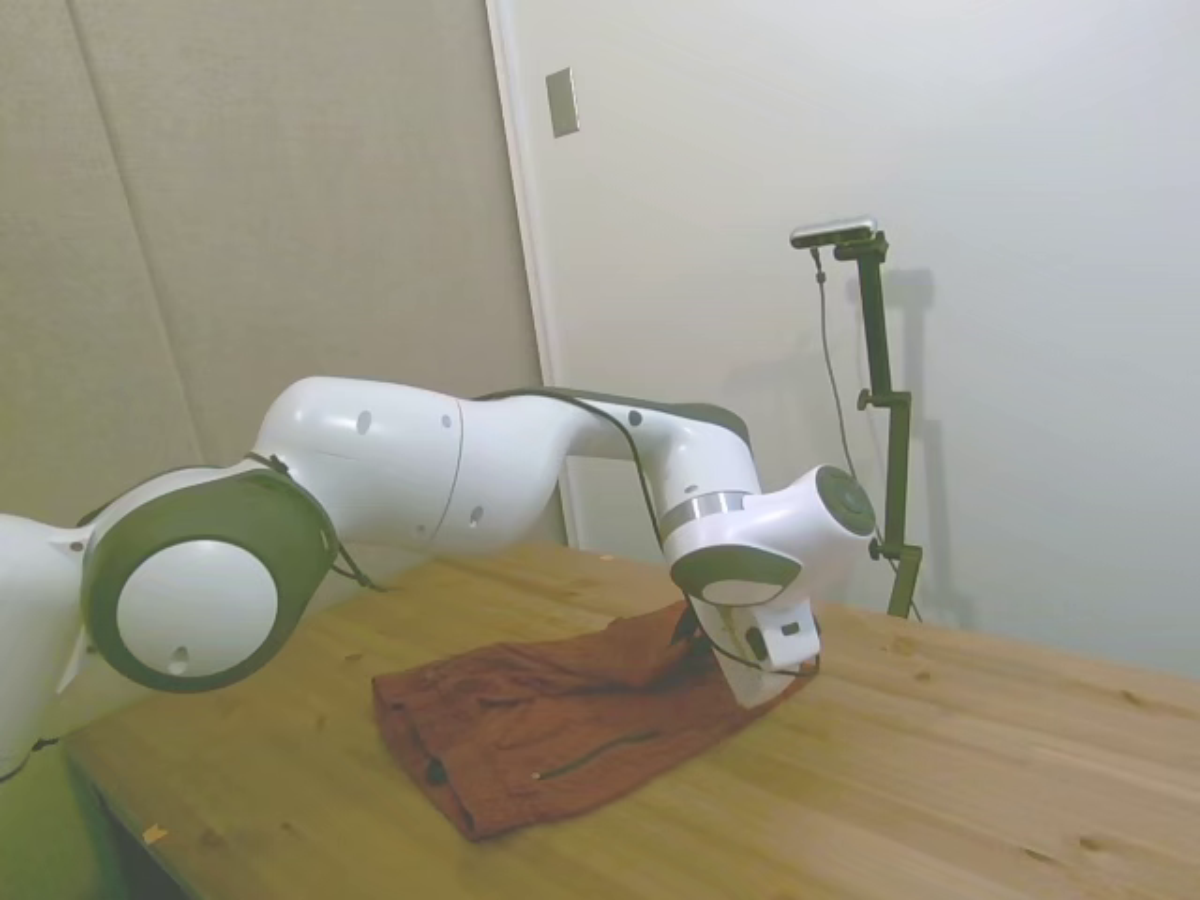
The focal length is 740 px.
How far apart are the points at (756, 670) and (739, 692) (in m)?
0.044
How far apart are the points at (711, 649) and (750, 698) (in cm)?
8.0
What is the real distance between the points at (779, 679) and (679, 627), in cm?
16.4
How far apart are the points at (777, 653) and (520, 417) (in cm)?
34.9
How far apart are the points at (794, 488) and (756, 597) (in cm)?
9.5
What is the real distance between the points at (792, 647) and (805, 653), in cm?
1.6
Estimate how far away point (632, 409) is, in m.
0.614
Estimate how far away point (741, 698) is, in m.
0.737
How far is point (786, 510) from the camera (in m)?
0.592
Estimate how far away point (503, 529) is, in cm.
46.9
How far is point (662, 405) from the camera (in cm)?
64.2
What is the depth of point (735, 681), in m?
0.744
